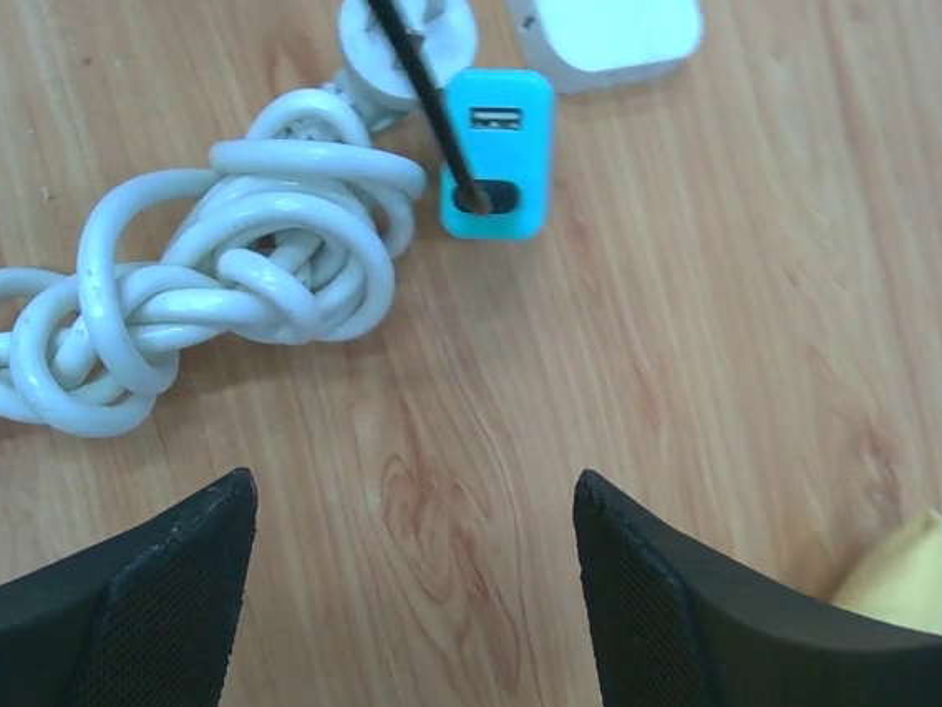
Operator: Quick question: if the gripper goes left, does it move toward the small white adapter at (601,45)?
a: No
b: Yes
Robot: a
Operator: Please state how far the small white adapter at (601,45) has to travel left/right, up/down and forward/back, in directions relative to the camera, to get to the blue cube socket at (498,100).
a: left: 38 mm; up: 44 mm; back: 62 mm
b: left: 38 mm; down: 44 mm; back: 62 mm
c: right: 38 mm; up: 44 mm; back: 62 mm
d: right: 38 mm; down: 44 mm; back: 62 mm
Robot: b
